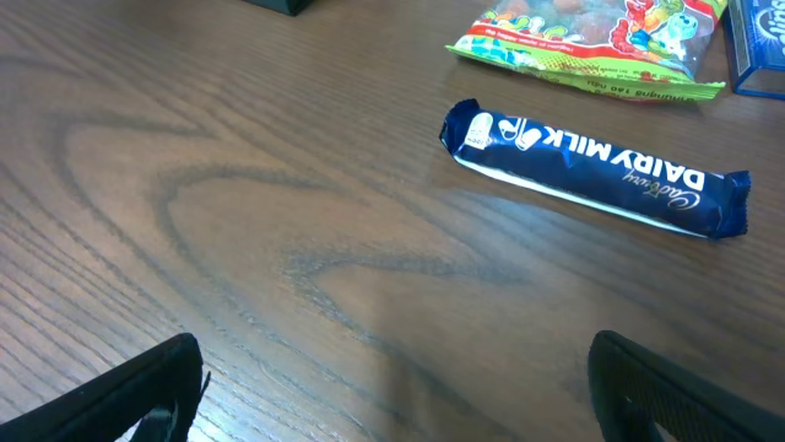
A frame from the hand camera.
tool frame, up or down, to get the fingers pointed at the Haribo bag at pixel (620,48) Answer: up
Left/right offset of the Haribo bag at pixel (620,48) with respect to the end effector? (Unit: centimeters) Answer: right 12.9 cm
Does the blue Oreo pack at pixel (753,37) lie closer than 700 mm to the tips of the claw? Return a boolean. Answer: true
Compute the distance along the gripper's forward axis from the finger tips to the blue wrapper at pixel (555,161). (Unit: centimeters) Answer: about 11.3 cm
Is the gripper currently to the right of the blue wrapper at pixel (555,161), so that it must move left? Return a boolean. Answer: false
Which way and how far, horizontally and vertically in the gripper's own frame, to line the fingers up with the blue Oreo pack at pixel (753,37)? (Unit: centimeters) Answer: right 20.9 cm, then up 7.2 cm
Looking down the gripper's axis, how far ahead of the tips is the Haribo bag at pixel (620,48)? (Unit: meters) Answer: about 0.171 m
